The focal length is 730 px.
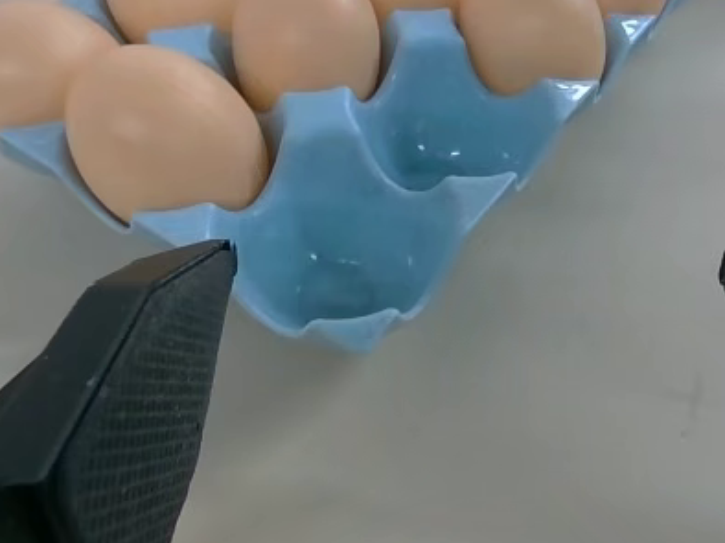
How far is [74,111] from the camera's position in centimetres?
15.4

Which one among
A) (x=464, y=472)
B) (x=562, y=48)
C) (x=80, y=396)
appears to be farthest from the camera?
(x=562, y=48)

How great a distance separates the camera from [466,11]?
190 mm

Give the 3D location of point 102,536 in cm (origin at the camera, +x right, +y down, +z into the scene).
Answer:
(-2.3, 2.3, 6.7)

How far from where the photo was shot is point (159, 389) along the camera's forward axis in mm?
78

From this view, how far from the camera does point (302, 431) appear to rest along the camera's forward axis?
147mm

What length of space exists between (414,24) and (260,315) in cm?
9.2

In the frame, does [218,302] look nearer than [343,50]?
Yes

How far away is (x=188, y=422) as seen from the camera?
3.45 inches

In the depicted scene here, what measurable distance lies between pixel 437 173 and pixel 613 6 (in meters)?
0.079

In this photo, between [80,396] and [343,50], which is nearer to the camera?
[80,396]

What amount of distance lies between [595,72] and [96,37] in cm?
12.4

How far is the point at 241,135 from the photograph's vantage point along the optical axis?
0.160m

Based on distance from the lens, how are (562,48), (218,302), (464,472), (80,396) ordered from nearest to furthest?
(80,396) < (218,302) < (464,472) < (562,48)

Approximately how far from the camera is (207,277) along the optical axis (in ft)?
0.309

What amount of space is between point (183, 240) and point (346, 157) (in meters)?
0.041

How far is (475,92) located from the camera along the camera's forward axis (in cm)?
18.3

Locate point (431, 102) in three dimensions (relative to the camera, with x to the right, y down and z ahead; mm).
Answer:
(18, -43, 182)

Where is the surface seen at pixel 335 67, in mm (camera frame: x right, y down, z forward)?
(-6, -50, 174)

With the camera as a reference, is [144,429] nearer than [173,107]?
Yes

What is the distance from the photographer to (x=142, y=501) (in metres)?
0.074

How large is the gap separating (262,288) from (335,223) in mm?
23
